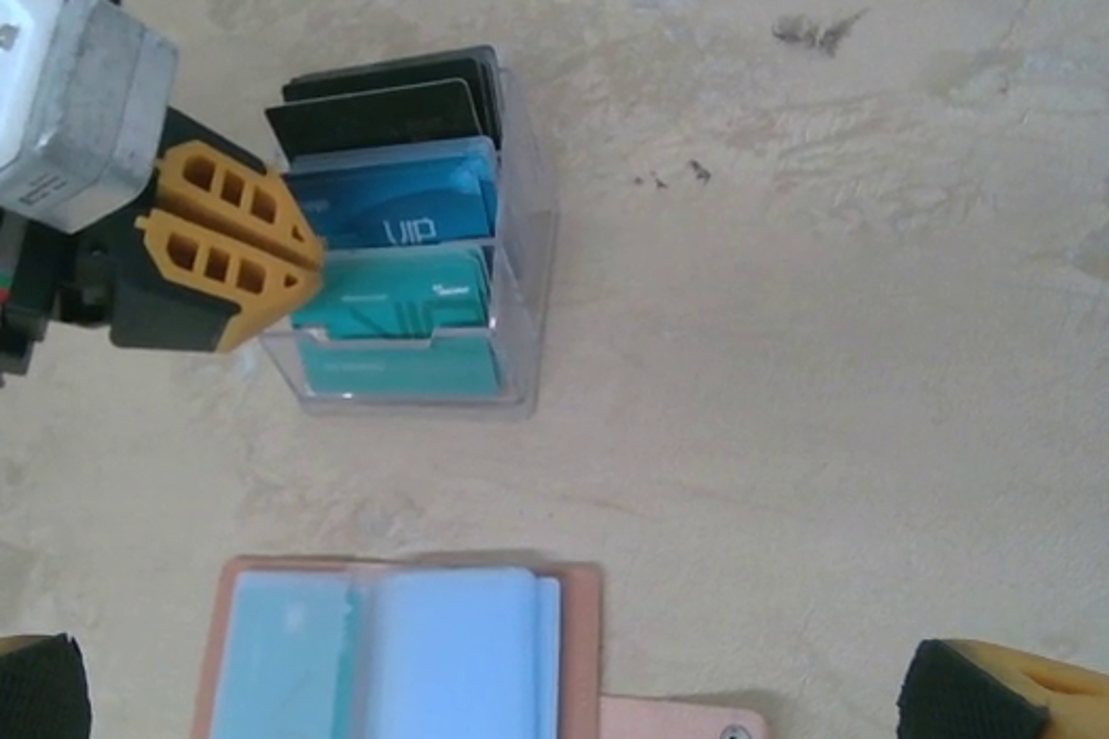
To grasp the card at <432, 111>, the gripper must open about 20 millimetres.
